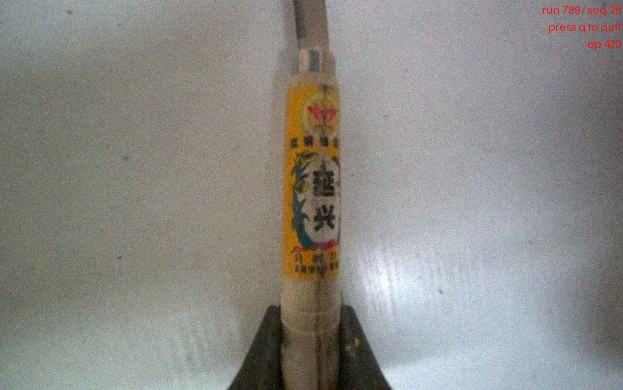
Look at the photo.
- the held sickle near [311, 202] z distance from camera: 2.8 inches
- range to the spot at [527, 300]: 3.9 inches
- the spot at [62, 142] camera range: 3.5 inches
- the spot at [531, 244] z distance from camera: 3.8 inches
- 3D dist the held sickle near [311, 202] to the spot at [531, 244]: 4.0 inches
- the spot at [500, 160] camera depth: 3.7 inches
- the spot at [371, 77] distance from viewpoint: 3.5 inches
